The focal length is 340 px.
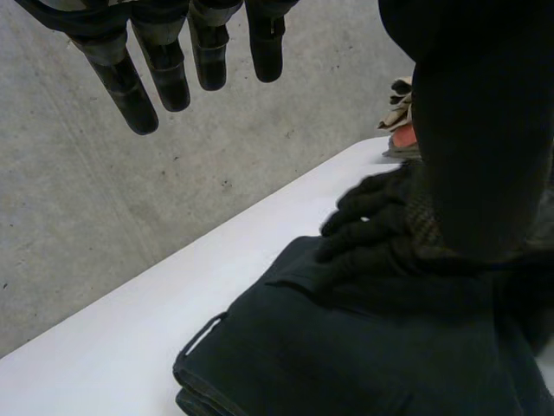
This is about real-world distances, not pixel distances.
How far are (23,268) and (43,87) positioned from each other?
0.970ft

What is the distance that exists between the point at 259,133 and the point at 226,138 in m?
0.09

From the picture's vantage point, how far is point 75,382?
1.289 ft

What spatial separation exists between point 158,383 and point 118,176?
405 mm

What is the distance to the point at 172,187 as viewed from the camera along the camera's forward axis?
0.68m

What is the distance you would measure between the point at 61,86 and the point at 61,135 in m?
0.08

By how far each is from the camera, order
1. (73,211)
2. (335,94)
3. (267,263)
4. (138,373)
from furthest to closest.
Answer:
(335,94) > (73,211) > (267,263) > (138,373)

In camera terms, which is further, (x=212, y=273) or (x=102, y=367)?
(x=212, y=273)

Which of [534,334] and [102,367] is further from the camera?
[102,367]

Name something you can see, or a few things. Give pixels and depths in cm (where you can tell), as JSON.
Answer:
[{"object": "cloth", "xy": [329, 347]}, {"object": "tabletop", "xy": [130, 347], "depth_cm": 41.8}]

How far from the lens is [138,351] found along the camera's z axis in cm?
40.2

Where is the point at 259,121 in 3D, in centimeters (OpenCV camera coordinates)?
(-4.3, -20.4, 77.8)

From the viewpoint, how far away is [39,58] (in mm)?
538

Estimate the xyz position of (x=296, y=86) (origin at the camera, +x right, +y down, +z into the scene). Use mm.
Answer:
(46, -305, 830)

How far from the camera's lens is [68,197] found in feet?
1.89

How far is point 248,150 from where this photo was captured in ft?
2.52

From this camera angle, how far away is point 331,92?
35.27 inches

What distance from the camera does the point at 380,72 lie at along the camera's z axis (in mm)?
1000
